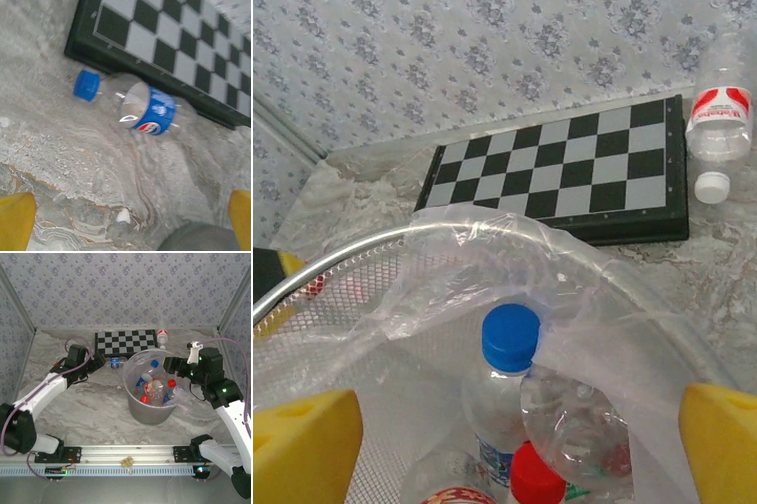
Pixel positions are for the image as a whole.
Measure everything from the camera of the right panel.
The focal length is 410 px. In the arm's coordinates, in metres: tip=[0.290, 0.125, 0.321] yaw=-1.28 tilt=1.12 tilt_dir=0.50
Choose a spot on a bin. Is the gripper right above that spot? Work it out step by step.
Bin: pixel (337, 264)
Where the gripper would land: (613, 464)
Error right in the image ≈ -0.110 m
Error up in the image ≈ 0.090 m
Image right, in the arm's axes = (cos(yaw), sin(yaw)) = (cos(-1.28), sin(-1.28)) = (0.287, -0.958)
Image up, in the arm's axes = (-sin(yaw), cos(yaw)) = (0.958, 0.287)
Move = error right × image right + error up × image up = -0.110 × (0.287, -0.958) + 0.090 × (0.958, 0.287) = (0.055, 0.131) m
Goal = tip + move = (0.290, 0.125) + (0.055, 0.131) = (0.345, 0.256) m
Length of the move = √(0.055² + 0.131²) = 0.142 m
Lined up (within 0.02 m)? 0.142 ≥ 0.02, so no
